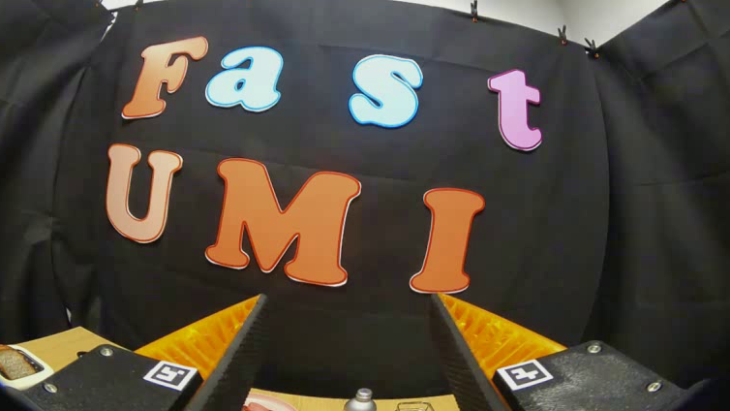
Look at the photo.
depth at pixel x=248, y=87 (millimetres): 806
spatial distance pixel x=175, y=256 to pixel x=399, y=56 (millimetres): 924
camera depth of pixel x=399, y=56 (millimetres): 847
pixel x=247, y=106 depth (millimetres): 798
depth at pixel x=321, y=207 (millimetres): 764
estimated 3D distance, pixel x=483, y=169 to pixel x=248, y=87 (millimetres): 710
